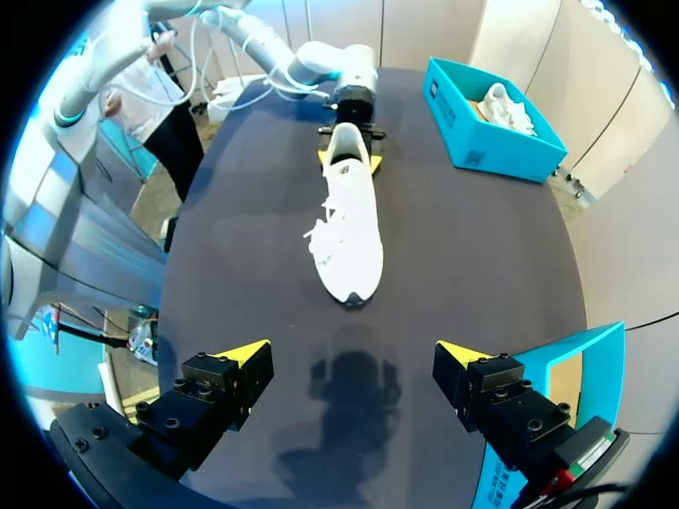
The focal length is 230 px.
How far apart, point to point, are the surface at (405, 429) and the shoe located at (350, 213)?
344 mm
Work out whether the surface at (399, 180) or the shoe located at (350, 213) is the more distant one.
the surface at (399, 180)
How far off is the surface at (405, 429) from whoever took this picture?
265 mm
